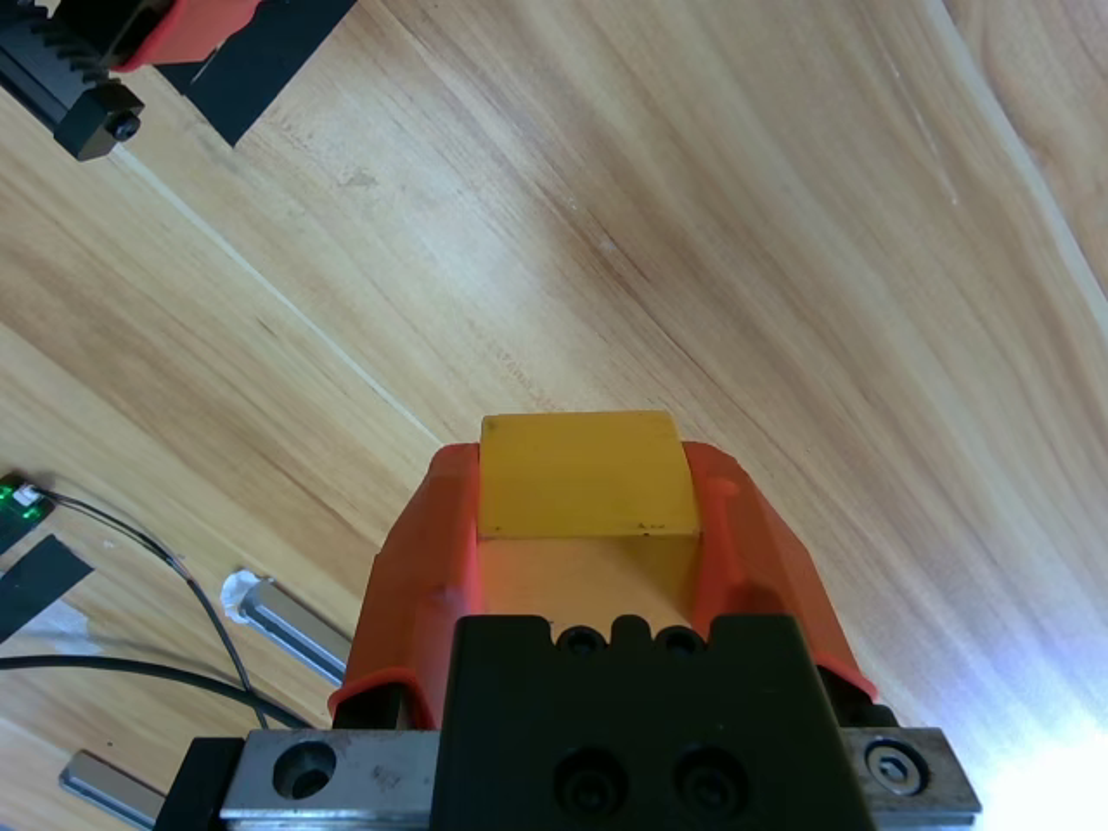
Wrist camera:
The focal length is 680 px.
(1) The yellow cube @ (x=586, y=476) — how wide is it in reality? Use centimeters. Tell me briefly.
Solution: The yellow cube @ (x=586, y=476) is roughly 4.0 cm across.
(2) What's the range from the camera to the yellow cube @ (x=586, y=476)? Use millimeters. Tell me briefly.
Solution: The camera sees the yellow cube @ (x=586, y=476) at a depth of 131 mm.
